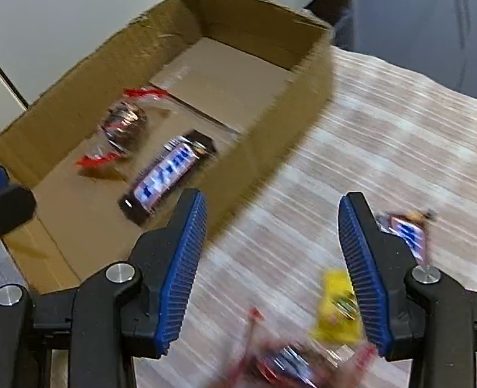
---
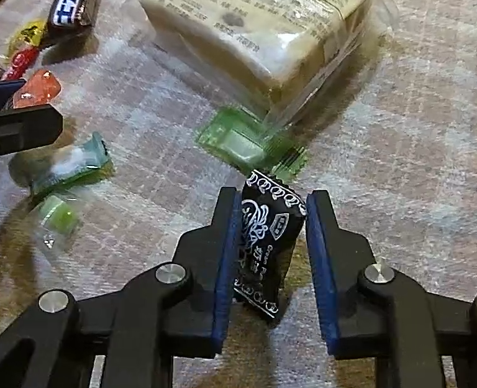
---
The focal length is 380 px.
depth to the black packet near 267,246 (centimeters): 12.4
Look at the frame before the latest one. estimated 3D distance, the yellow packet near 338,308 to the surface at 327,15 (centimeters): 67.6
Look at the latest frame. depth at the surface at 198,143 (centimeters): 17.1
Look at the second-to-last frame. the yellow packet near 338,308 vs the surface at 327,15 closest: yellow packet near 338,308
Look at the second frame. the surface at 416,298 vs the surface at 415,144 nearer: surface at 416,298
